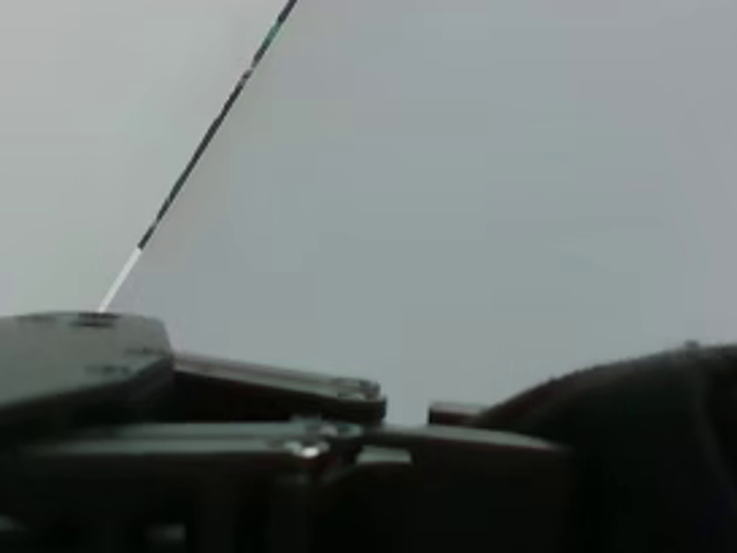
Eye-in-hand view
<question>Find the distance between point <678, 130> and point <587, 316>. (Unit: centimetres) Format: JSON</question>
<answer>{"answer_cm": 9.6}</answer>
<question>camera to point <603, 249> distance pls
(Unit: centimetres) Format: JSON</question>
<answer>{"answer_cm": 70.9}</answer>
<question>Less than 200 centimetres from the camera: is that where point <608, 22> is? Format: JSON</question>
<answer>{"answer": true}</answer>
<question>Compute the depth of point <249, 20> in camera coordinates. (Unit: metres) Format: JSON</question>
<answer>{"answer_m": 0.881}</answer>
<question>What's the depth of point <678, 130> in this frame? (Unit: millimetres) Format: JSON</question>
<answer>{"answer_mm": 724}</answer>
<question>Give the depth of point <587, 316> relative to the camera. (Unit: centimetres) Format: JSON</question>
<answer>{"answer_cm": 69.3}</answer>
